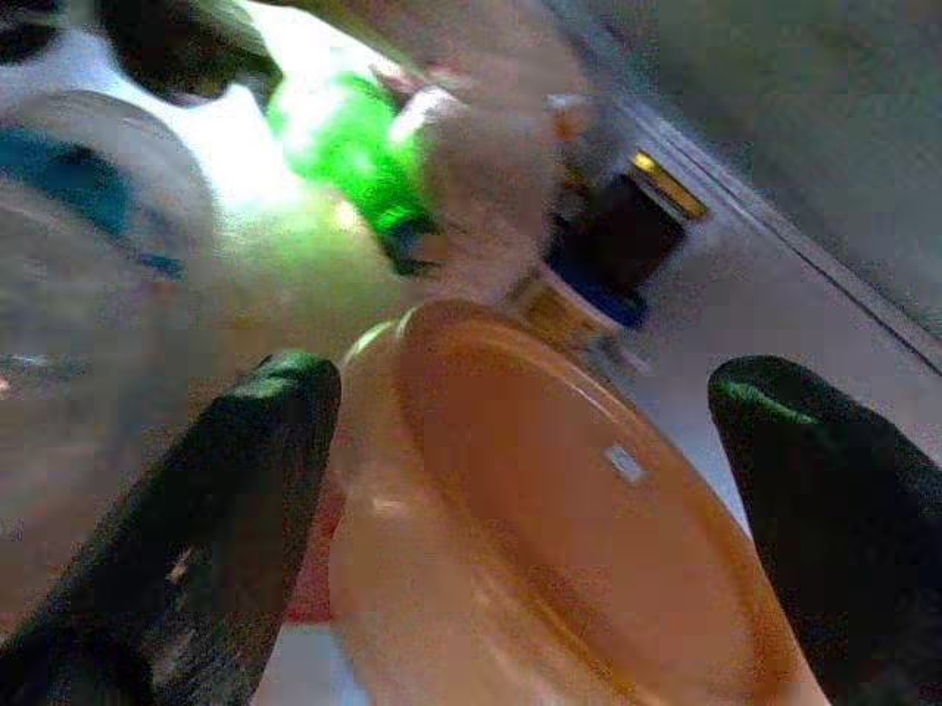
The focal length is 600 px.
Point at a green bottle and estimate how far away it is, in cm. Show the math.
Position in the image: (331, 125)
Edges: (289, 80), (432, 222)
Size in the image = √((432 - 289)² + (222 - 80)²) = 202 px
Real size ≈ 9.7 cm
Distance = focal length × real size / size in the image = 600 × 9.7 / 202 = 28.8 cm
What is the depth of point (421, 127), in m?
0.284
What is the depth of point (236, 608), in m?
0.064
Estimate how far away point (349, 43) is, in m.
0.278
